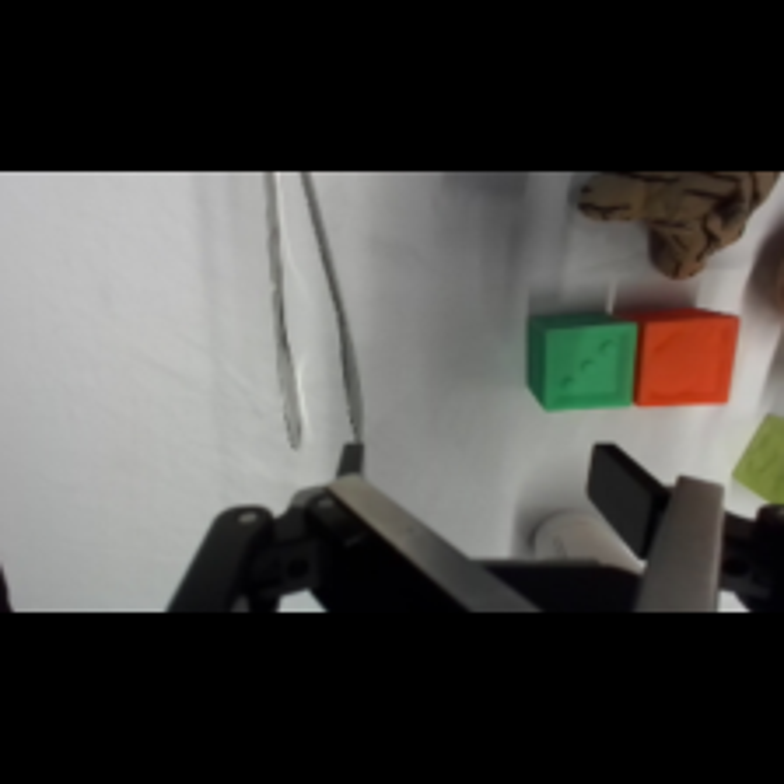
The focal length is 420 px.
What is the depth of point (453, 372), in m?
0.329
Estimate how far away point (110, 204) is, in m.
0.311
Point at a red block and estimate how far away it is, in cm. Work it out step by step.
Position in the image: (687, 355)
Opposite edges: (638, 357), (733, 357)
Apparent size = 733 − 638 = 95 px
True size ≈ 5.6 cm
Depth = focal length × true size ÷ apparent size = 420 × 5.6 ÷ 95 = 24.8 cm
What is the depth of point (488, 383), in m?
0.329
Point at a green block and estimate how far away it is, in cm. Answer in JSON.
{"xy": [582, 358], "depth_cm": 26.4}
